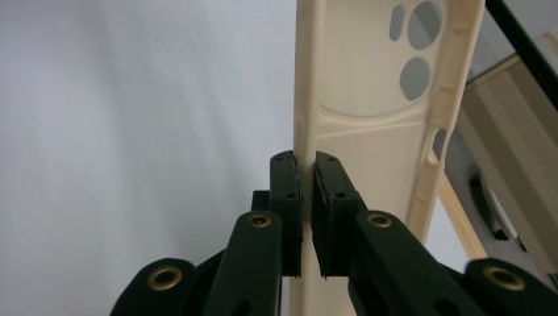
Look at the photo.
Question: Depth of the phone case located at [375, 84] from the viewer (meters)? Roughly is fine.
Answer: 0.13 meters

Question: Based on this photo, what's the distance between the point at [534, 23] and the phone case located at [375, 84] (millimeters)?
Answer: 1331 millimeters

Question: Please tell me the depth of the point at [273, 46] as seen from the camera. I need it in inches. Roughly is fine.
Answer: 13 inches

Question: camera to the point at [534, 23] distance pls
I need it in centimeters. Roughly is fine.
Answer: 102 centimeters

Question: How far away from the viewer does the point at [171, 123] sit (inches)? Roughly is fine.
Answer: 9 inches

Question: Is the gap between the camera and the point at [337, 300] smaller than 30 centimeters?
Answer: Yes

